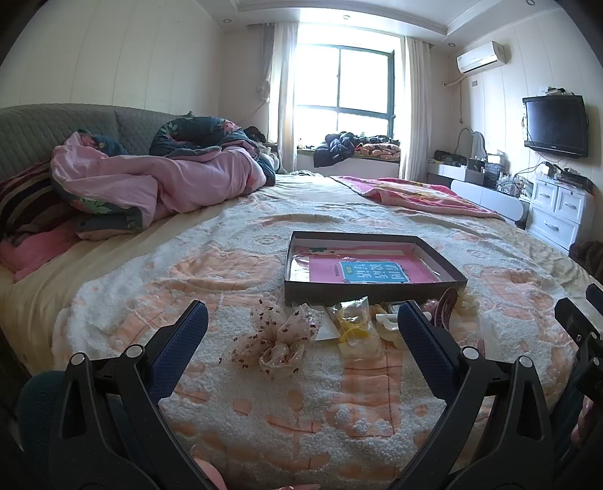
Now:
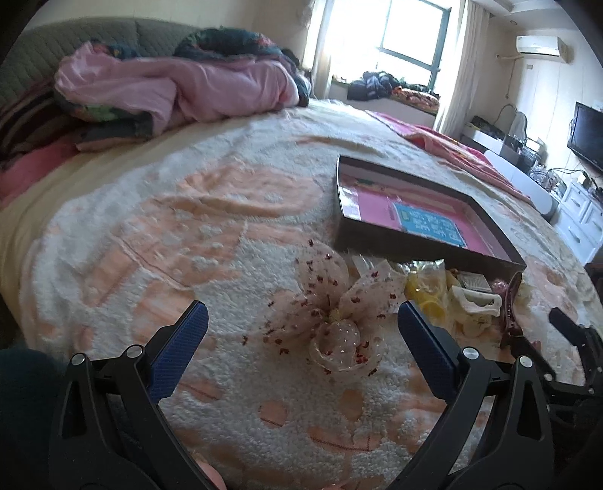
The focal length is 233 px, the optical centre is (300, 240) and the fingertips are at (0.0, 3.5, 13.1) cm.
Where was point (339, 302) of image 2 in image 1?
[276, 333]
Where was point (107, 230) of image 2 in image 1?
[123, 304]
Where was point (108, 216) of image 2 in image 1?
[121, 295]
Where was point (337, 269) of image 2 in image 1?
[277, 315]
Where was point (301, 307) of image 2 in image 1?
[254, 339]
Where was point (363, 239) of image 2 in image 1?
[305, 294]
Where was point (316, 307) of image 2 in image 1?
[264, 339]
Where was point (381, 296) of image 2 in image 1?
[304, 326]
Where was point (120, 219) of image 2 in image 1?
[131, 297]
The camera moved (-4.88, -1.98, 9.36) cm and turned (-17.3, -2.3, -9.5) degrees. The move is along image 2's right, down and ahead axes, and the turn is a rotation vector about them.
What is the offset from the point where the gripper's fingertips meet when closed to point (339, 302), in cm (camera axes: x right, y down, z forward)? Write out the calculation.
Same point in image 1: (276, 333)
Lens distortion: small
Corrected for the turn = (276, 333) rotated by (17.3, 2.3, 9.5) degrees = (278, 254)
Parallax in x = 278 - 339 = -61 px
Pixels from centre = 278 - 300 = -22 px
Depth = (focal length * move right - pixels from centre * move ahead) / parallax = (233 * (-4.88) - (-22) * 9.36) / (-61) = (-1137.04 - (-205.92)) / (-61) = -931.12 / (-61) = 15.3 cm
Right of the camera = (x - centre x) * depth / focal length = (339 - 300) * 15.3 / 233 = 2.6 cm
Down from the camera = (y - centre y) * depth / focal length = (302 - 240) * 15.3 / 233 = 4.1 cm
Offset = (right, down, depth) - fingertips = (2.6, 4.1, 15.3) - (0.0, 3.5, 13.1) = (2.6, 0.6, 2.2) cm
Between the fingers? no
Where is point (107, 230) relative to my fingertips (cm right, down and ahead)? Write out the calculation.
Same point in image 1: (123, 304)
Lens distortion: too large to triangulate
Depth by eye: about 18.2 cm
Right of the camera: about -20.3 cm
Down from the camera: about -1.1 cm
Offset = (right, down, depth) - fingertips = (-20.3, -1.1, 18.2) - (0.0, 3.5, 13.1) = (-20.3, -4.6, 5.1) cm
Between the fingers? no
